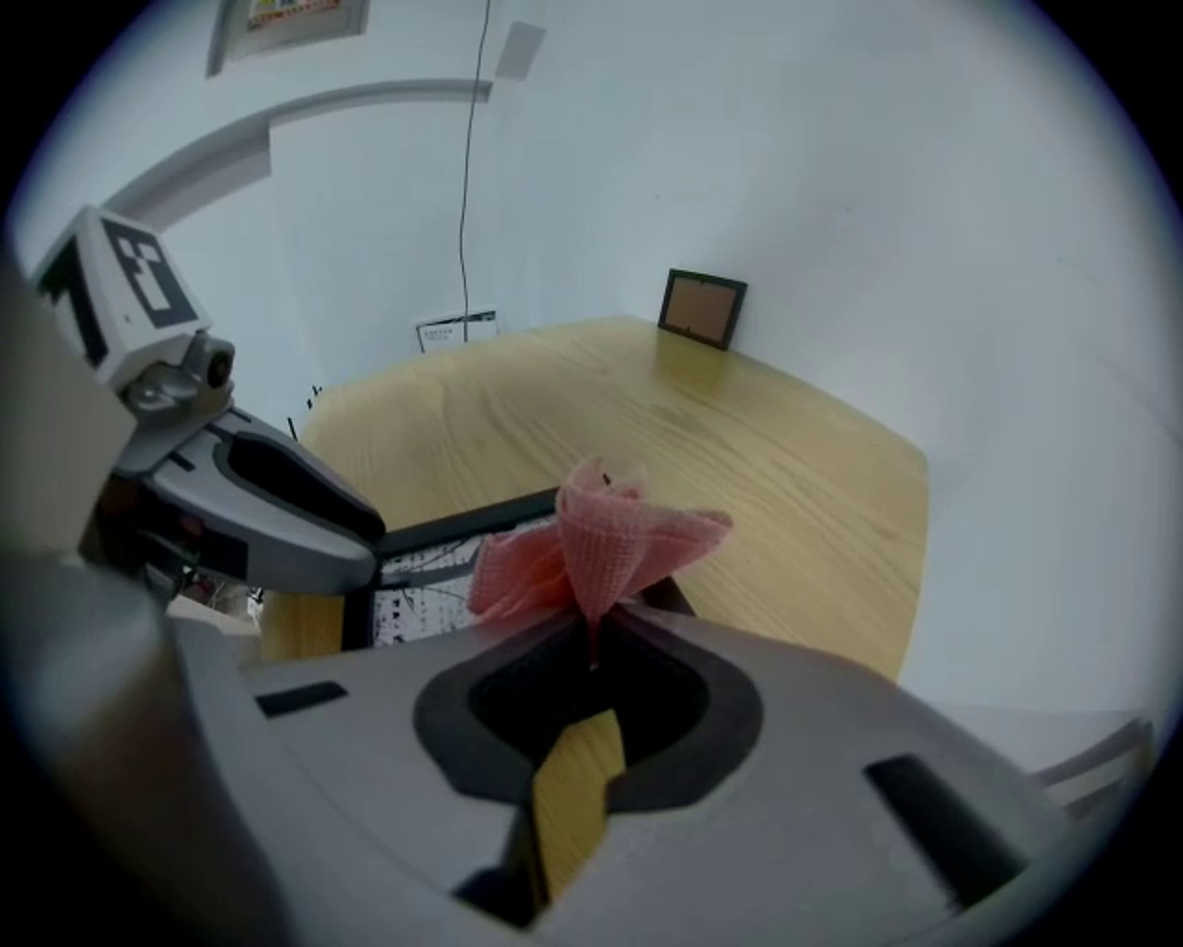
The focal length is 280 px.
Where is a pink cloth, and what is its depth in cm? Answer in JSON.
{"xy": [610, 544], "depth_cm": 9.6}
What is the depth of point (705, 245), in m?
0.363
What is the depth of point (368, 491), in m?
0.173
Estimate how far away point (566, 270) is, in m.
0.646
